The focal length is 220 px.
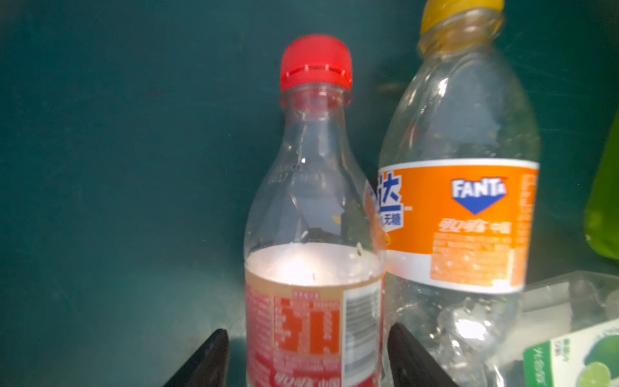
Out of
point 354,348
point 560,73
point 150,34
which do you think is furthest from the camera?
point 560,73

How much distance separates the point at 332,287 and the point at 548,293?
16.8 centimetres

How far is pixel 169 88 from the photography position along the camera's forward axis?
115 mm

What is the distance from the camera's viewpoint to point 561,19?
0.139 metres

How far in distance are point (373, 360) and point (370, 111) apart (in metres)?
0.119

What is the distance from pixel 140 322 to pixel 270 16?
0.573ft

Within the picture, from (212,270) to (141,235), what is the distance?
42 mm

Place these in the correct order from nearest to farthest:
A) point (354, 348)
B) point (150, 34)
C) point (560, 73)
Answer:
point (354, 348) < point (150, 34) < point (560, 73)

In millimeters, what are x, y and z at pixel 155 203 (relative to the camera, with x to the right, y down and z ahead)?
(-83, -4, 119)

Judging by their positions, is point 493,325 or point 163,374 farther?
point 163,374

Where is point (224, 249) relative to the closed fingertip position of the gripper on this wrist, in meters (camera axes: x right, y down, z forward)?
(-0.046, -0.030, 0.032)

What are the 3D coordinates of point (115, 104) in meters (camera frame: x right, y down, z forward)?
(-0.099, -0.052, 0.113)

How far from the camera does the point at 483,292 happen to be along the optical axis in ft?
0.270

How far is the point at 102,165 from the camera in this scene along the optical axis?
114 millimetres

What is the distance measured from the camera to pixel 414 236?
88 millimetres

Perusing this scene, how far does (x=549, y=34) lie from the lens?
0.139m

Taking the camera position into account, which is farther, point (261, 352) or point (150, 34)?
point (150, 34)

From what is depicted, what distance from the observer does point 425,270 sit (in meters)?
0.087

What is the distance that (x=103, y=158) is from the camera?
11.4cm

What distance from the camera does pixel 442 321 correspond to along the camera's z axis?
90mm

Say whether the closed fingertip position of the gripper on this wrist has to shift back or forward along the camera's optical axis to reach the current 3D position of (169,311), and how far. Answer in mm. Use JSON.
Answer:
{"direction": "forward", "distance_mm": 31}

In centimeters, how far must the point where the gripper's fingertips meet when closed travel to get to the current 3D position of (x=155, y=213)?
9.9

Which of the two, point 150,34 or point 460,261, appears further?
point 150,34

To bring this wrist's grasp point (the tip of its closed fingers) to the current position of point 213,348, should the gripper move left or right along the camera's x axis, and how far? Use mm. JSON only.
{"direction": "left", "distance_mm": 33}

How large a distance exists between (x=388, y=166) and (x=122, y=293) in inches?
6.12

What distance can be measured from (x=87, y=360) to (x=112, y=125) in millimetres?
123

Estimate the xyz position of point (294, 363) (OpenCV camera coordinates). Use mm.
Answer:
(-4, 48, 74)
